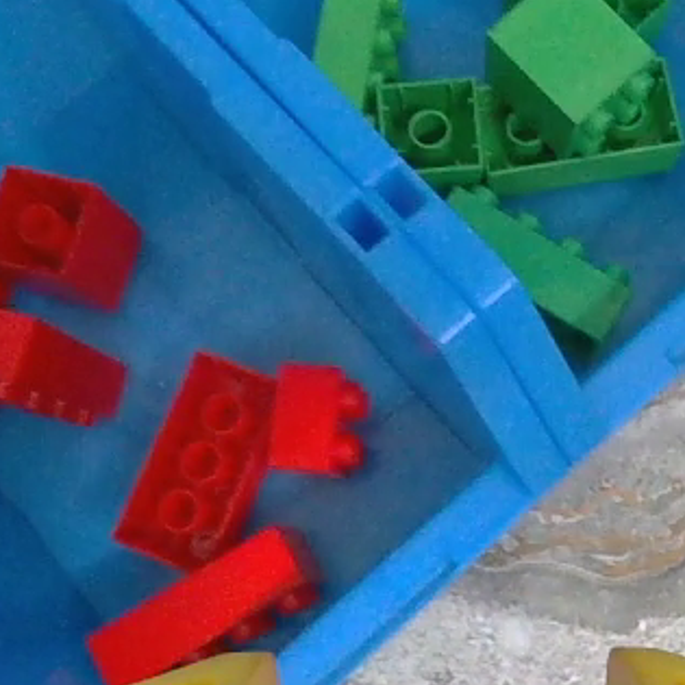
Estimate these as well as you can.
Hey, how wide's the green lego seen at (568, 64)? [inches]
1.9in.
